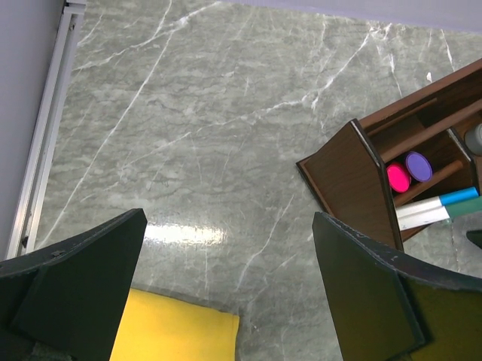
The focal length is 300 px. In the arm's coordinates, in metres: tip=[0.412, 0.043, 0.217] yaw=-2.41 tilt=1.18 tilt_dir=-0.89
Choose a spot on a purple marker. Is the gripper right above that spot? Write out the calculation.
Purple marker: pixel (417, 165)
Going straight down, the gripper lands at: (215, 248)
Error right in the picture ~ 0.159 m
Error up in the picture ~ 0.059 m
Picture right, in the arm's axes = (cos(yaw), sin(yaw)) = (cos(-2.41), sin(-2.41)) = (-0.744, -0.668)
Picture up, in the arm's axes = (-sin(yaw), cos(yaw)) = (0.668, -0.744)
Move = error right * picture right + error up * picture up = 0.159 * (-0.744, -0.668) + 0.059 * (0.668, -0.744) = (-0.079, -0.150) m
New position = tip + move = (0.412, 0.043) + (-0.079, -0.150) = (0.333, -0.107) m
Distance to move = sqrt((-0.079)**2 + (-0.150)**2) = 0.170 m
Lined up (within 0.02 m)? 0.170 >= 0.02, so no
